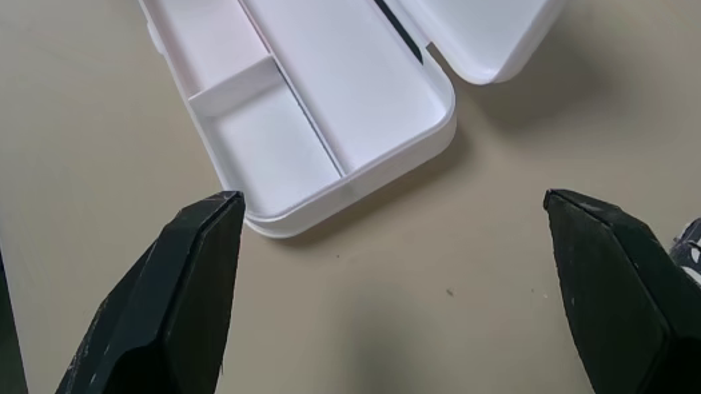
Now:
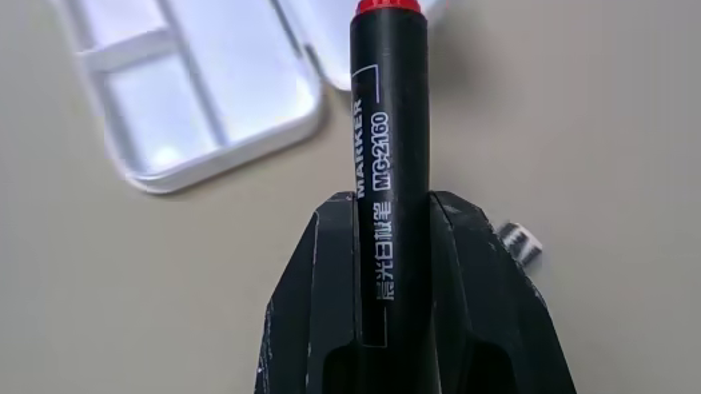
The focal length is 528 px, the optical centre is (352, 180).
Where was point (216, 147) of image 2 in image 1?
[341, 176]
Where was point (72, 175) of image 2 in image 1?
hidden
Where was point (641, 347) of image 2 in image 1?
out of view
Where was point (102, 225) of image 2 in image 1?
hidden
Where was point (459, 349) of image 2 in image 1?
on the gripper
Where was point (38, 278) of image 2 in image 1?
hidden
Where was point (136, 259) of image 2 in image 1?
[266, 317]
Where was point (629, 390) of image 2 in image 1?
out of view
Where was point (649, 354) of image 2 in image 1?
out of view
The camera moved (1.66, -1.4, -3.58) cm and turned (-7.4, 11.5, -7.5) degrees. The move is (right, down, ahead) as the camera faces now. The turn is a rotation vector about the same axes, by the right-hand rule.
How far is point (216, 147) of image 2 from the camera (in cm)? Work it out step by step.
In image 1: (341, 176)
Lens distortion: small
Corrected for the turn = (341, 176) rotated by (7.4, -11.5, 7.5) degrees = (238, 98)
Disparity in y = 98 - 147 = -49 px
Pixels from centre = 98 - 180 = -82 px
Depth = (focal length * move down - pixels from centre * move ahead) / disparity = (528 * (-1.4) - (-82) * (-3.58)) / (-49) = (-739.2 - 293.56) / (-49) = -1032.76 / (-49) = 21.1 cm
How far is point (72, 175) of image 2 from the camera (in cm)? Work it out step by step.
In image 1: hidden, so can't triangulate
Estimated depth ≈ 21.0 cm
